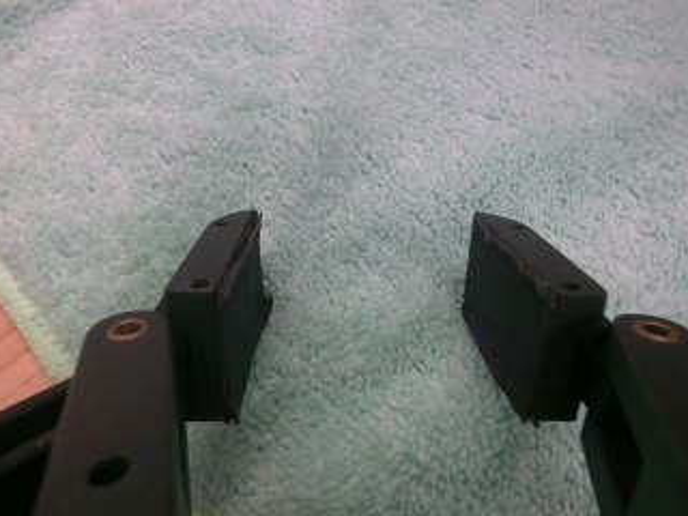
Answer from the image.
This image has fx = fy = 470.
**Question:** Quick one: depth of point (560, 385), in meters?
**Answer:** It's roughly 0.076 m from the lens.

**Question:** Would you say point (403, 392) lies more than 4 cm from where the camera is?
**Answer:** Yes

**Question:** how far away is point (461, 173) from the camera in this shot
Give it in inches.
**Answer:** Estimated at 4.8 in.

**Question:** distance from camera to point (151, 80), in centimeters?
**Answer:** Maybe 14.4 cm.

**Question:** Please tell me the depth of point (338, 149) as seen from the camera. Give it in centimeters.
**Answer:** I'd say 12.7 cm.

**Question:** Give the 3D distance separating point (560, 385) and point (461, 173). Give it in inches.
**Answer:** It comes to 2.5 in.

